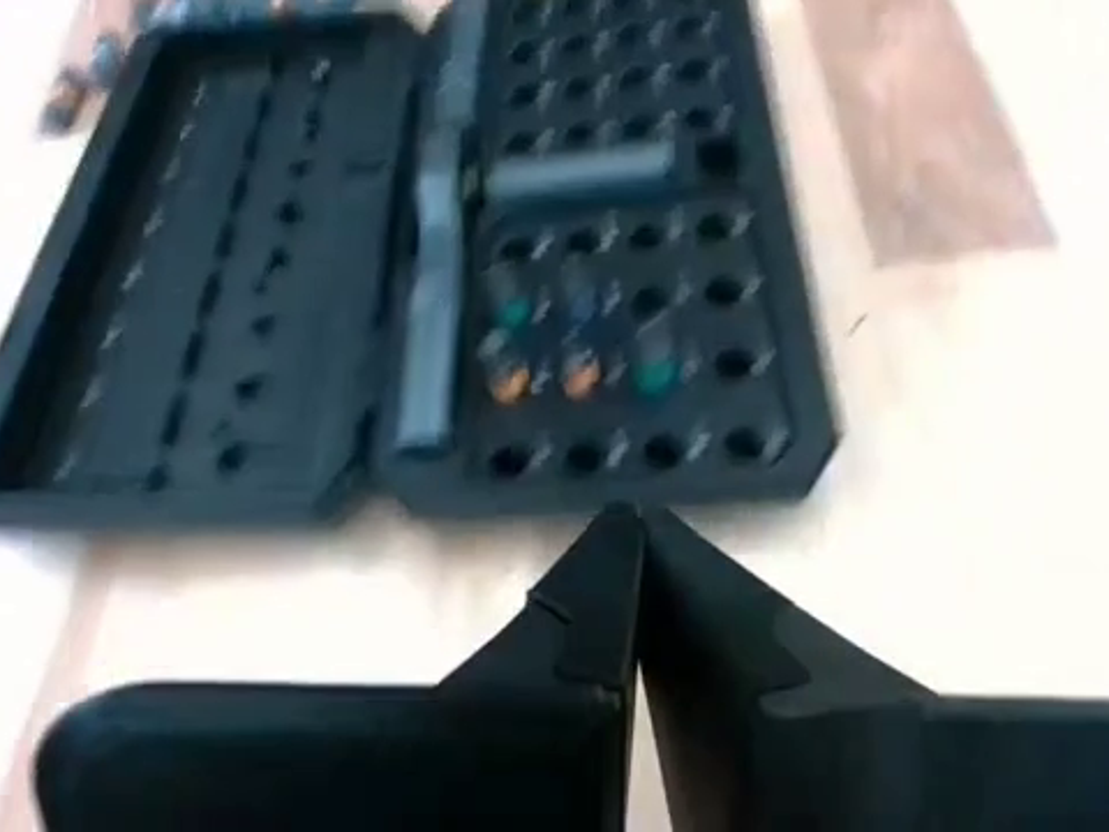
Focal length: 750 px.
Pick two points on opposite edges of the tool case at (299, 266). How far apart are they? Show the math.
Physical size: about 19.5 cm
Opposite edges: (29, 279), (797, 243)
Size in pixels = sqrt((797 - 29)^2 + (279 - 243)^2) = 769 px
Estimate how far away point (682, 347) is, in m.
0.160
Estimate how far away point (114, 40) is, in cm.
27.1
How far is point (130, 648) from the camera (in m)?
0.159
